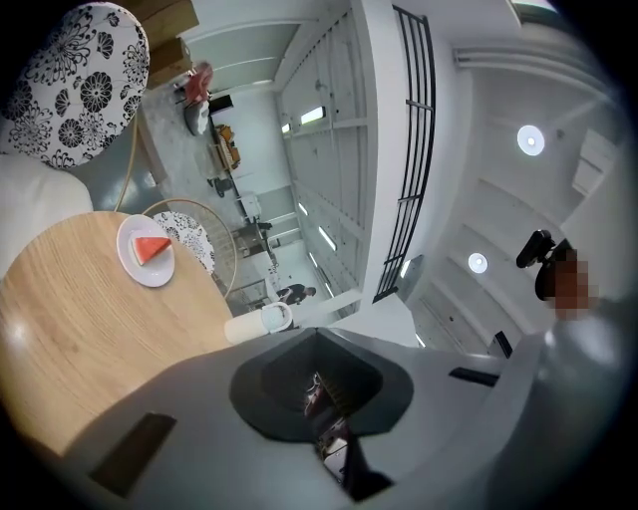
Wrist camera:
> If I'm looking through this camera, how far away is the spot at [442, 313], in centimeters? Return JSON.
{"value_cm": 373.0}
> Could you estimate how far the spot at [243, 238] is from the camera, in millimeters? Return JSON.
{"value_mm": 3793}
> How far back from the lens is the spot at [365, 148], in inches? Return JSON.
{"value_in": 74.3}
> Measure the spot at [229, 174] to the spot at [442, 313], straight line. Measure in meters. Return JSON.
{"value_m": 8.381}
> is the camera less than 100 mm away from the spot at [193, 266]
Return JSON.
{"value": false}
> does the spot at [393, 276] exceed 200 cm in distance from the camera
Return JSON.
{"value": true}
